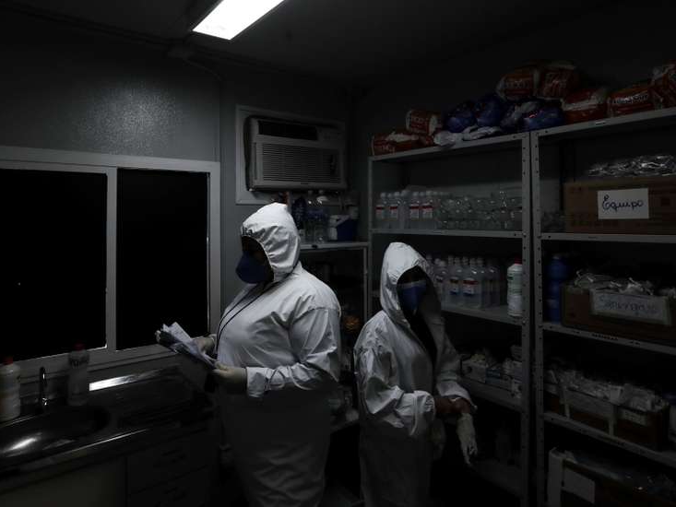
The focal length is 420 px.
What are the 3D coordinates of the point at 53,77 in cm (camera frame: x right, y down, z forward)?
(-132, -82, 191)

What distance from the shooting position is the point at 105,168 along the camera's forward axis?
6.80 ft

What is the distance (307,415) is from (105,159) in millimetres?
1564

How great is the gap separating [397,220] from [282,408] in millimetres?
1307

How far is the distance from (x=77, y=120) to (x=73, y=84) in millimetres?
167

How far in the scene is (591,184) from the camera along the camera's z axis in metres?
1.68

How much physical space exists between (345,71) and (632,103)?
64.9 inches

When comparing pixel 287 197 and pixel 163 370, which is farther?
pixel 287 197

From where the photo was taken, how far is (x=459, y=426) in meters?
1.82

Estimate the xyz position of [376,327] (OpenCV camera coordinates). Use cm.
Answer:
(16, 32, 184)

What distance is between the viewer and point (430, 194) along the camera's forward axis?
7.84ft

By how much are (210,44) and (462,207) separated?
5.28ft

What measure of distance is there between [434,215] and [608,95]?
92cm

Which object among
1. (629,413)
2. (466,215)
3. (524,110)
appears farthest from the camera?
(466,215)

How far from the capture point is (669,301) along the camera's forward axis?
1.52 metres

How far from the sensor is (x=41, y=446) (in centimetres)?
165

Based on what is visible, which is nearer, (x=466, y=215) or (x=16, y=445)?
(x=16, y=445)

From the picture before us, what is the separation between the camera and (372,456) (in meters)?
1.92

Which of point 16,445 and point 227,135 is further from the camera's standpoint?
point 227,135

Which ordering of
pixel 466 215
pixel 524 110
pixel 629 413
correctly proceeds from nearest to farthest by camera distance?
pixel 629 413, pixel 524 110, pixel 466 215

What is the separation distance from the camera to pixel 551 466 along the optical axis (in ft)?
5.88

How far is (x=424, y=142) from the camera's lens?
2369 millimetres

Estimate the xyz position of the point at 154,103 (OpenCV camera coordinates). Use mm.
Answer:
(-974, -794, 2200)
